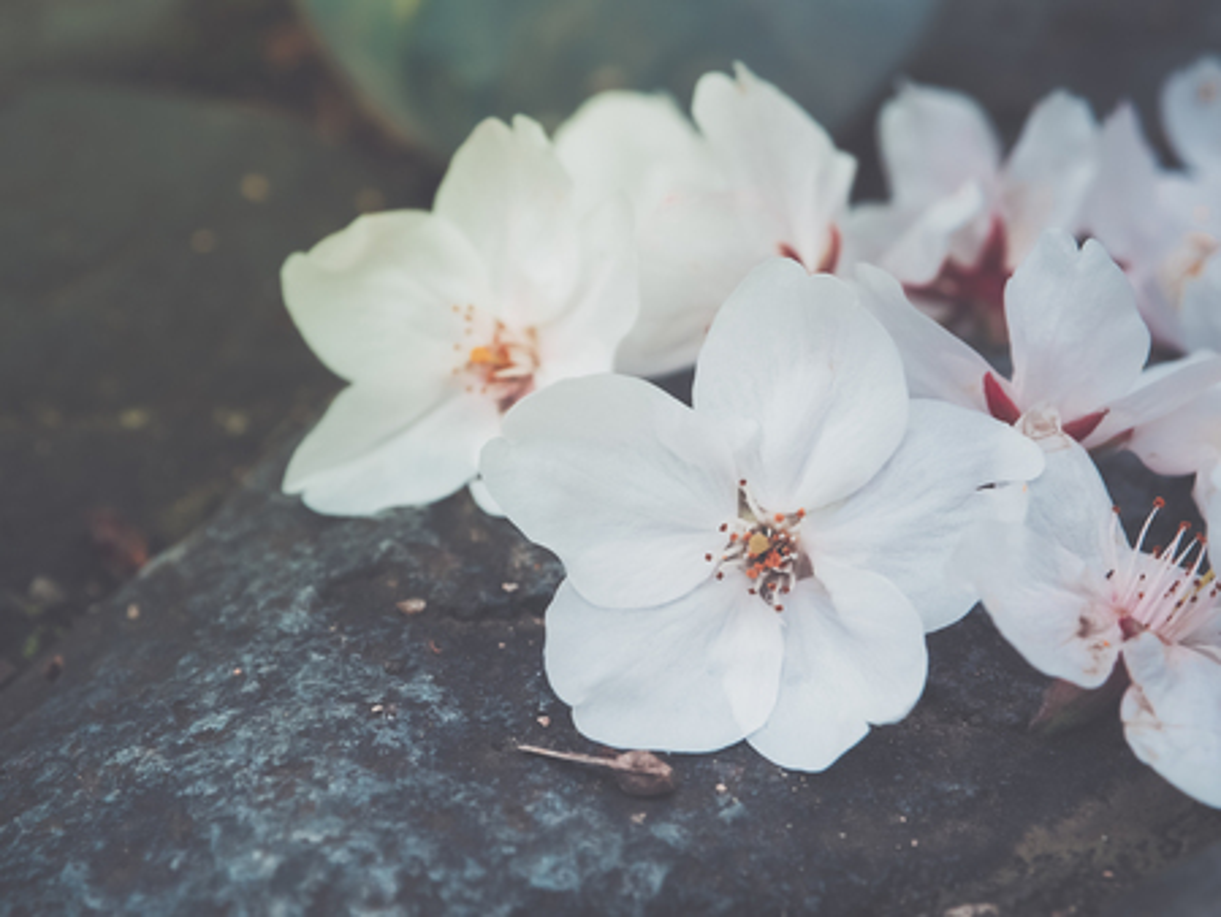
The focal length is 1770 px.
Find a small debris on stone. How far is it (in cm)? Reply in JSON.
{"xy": [622, 769], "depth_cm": 11.8}
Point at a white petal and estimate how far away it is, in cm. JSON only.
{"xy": [617, 486], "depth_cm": 12.0}
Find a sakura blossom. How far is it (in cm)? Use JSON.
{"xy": [750, 530], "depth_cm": 12.3}
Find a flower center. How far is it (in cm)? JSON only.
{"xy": [763, 549], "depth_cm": 12.1}
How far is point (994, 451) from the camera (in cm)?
11.7
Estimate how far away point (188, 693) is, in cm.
12.7
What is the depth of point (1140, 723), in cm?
11.3
